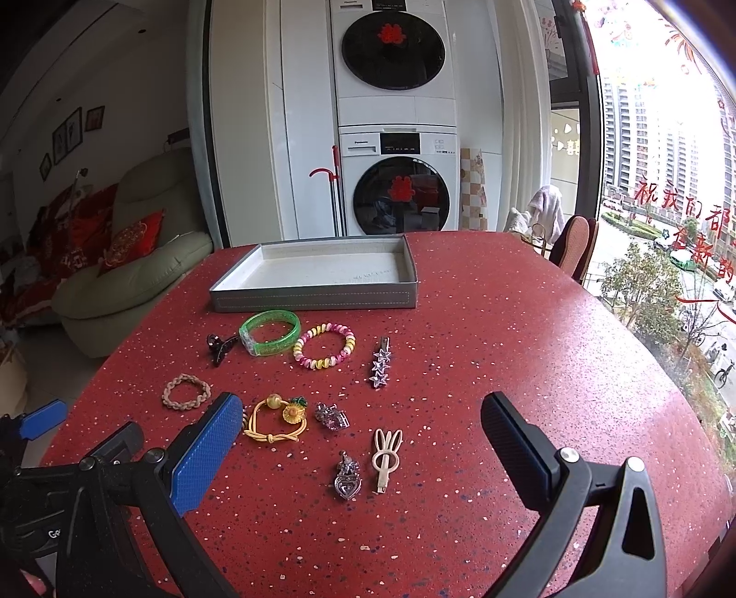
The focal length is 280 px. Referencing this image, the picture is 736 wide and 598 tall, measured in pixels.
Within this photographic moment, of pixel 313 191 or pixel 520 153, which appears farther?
pixel 313 191

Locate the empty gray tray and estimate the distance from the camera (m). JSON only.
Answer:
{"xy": [317, 295], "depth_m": 0.351}

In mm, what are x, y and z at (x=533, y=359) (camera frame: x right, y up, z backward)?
(182, -47, -255)

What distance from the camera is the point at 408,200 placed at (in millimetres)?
1329

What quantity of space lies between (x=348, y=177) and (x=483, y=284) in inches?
43.02

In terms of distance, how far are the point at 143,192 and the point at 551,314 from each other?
6.472 feet

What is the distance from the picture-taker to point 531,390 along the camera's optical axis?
0.220 metres

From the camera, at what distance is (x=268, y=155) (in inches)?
37.92

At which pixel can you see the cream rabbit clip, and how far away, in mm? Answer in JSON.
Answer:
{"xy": [387, 452], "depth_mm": 183}

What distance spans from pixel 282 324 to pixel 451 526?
11.30 inches

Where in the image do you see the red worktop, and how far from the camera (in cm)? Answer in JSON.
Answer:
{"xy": [528, 341], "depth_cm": 27.8}

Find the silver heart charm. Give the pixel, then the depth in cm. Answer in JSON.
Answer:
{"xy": [348, 476], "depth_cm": 16.8}

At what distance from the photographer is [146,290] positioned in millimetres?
868

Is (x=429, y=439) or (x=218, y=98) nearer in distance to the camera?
(x=429, y=439)

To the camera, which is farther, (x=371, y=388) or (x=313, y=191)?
(x=313, y=191)

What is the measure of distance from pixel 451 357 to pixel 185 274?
3.402 ft

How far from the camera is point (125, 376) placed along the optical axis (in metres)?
0.263

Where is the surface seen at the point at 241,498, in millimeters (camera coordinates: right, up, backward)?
(-84, -130, -156)

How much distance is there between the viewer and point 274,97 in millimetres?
920

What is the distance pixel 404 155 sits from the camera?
47.45 inches

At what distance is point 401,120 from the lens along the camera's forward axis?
3.636ft
